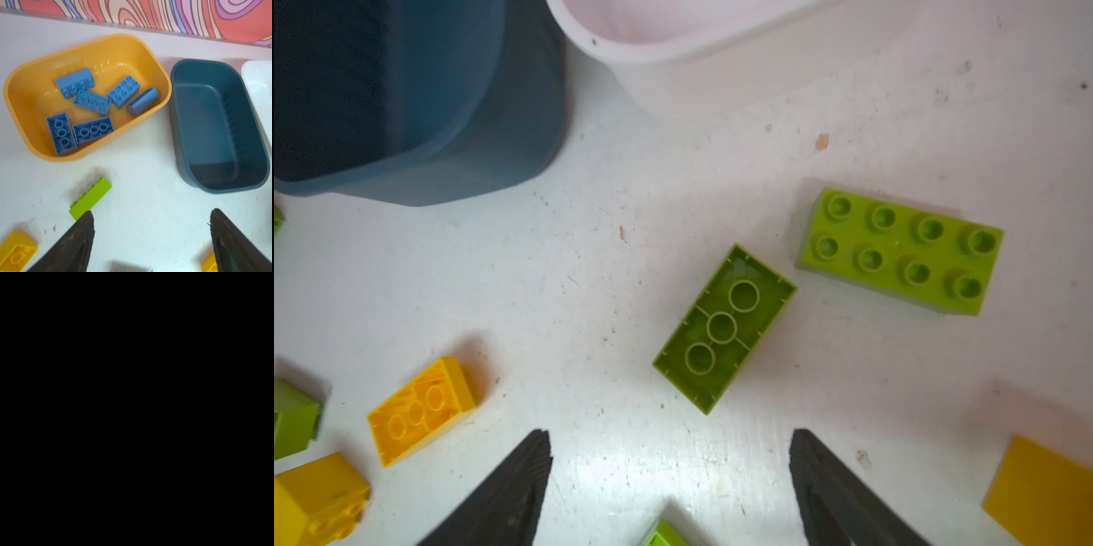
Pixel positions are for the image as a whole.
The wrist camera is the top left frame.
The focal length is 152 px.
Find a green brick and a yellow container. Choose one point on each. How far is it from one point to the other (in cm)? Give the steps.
Green brick: pixel (90, 202), depth ≈ 22.5 cm
Yellow container: pixel (15, 94), depth ≈ 23.1 cm
Offset in the image plane ≈ 19.0 cm
Depth offset = 23.1 - 22.5 = 0.6 cm
Total distance = sqrt(offset in the image plane^2 + depth offset^2) = sqrt(19.0^2 + 0.6^2) = 19.0 cm
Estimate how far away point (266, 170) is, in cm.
26.6
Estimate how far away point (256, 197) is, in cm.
31.8
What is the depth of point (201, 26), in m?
0.449
